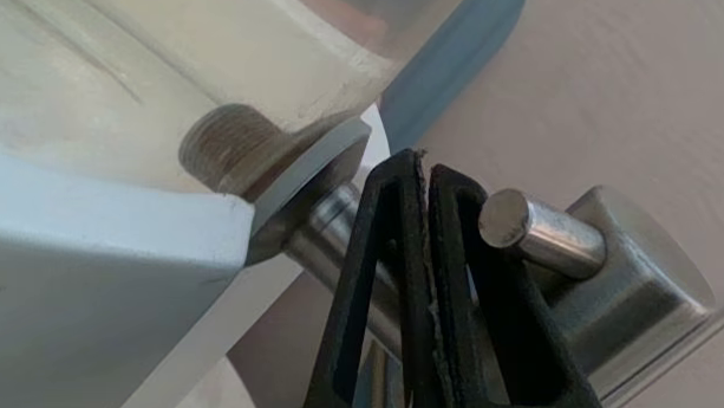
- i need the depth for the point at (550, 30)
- Around 0.903 m.
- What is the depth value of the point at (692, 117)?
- Close to 0.899 m.
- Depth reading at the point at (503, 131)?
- Roughly 0.953 m.
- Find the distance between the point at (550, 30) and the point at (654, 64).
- Estimated: 0.125 m.
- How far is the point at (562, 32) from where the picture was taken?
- The camera is 0.900 m from the point at (562, 32).
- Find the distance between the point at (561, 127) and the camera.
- Roughly 0.936 m from the viewpoint.
